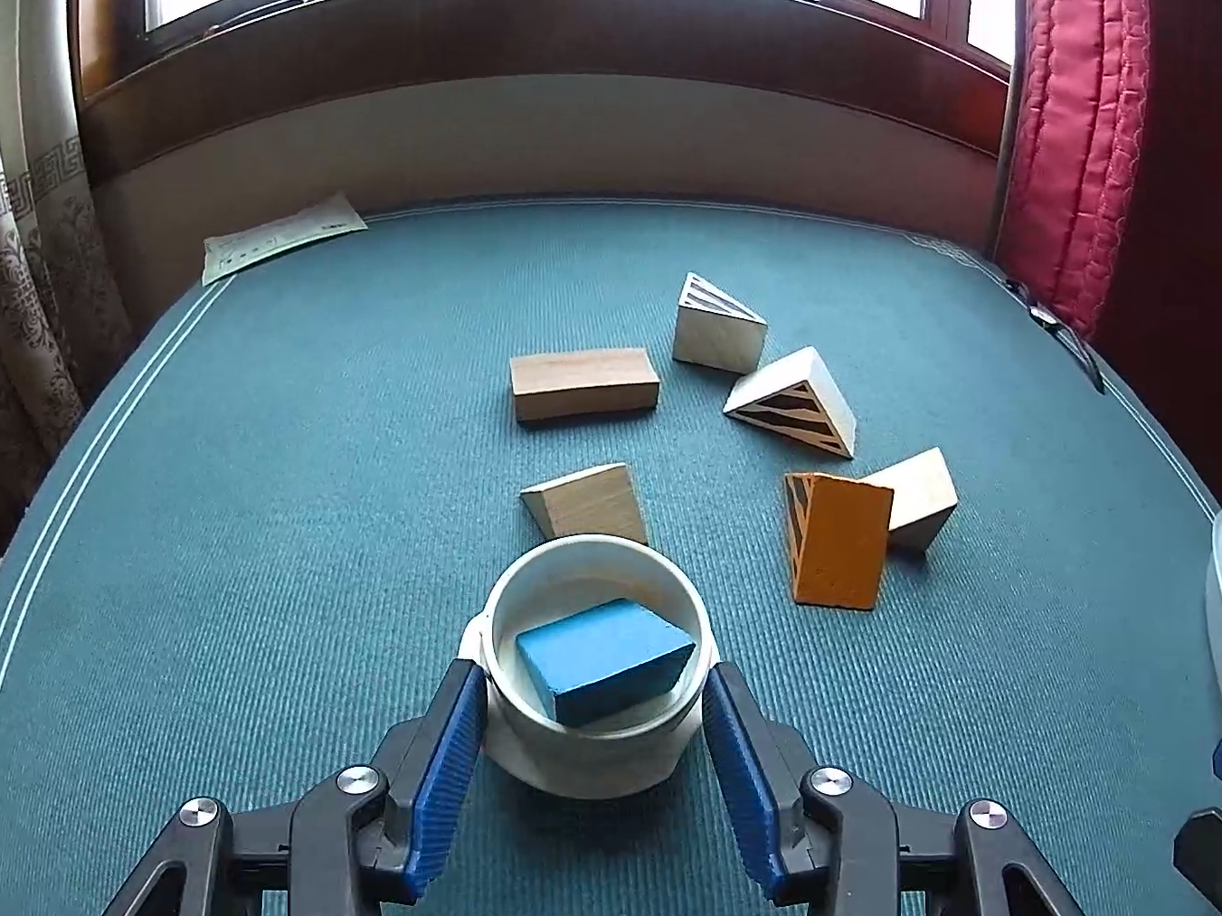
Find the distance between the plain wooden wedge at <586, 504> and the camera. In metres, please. 0.173 m
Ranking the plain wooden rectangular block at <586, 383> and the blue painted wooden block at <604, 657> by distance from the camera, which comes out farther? The plain wooden rectangular block
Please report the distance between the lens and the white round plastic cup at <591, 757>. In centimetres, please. 10.8 cm
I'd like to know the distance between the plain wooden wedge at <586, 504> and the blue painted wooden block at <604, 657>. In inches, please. 2.8 in
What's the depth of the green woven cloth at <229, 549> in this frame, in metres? 0.173 m
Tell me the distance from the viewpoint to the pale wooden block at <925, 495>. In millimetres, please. 173 mm
